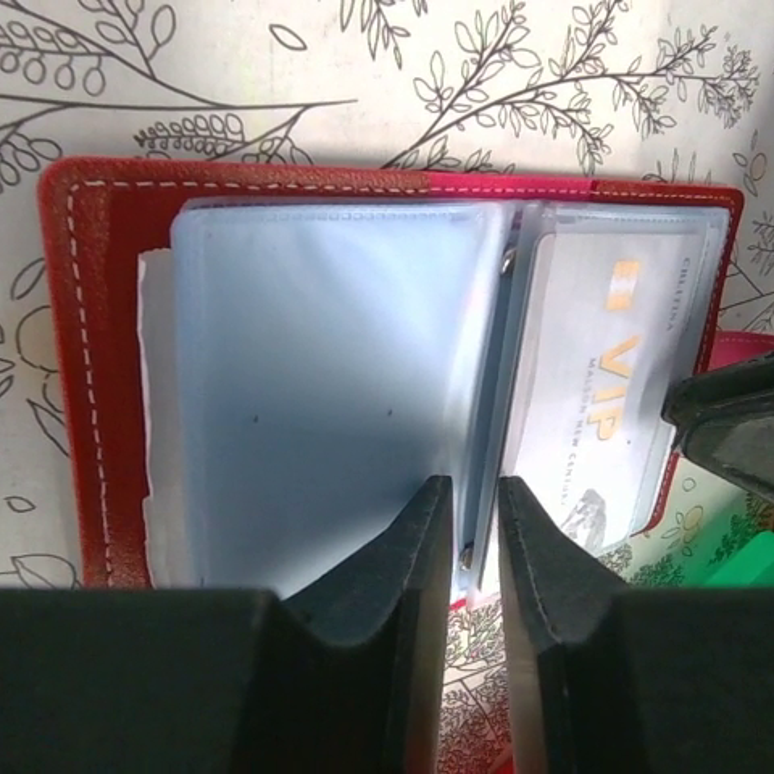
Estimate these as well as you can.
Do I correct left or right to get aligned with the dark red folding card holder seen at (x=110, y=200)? left
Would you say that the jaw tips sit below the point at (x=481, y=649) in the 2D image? no
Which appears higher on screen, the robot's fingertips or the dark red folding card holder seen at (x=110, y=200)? the dark red folding card holder seen at (x=110, y=200)
